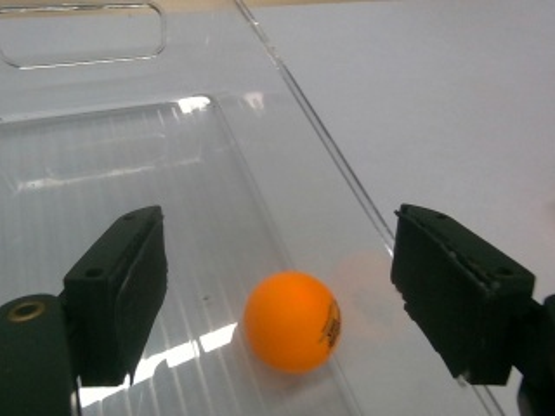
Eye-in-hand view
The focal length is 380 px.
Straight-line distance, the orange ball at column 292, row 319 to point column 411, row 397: 8.2 cm.
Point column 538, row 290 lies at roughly 23.1 cm from the camera.
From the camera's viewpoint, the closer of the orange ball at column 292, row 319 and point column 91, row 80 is the orange ball at column 292, row 319.
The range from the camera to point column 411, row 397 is 17.8 cm.
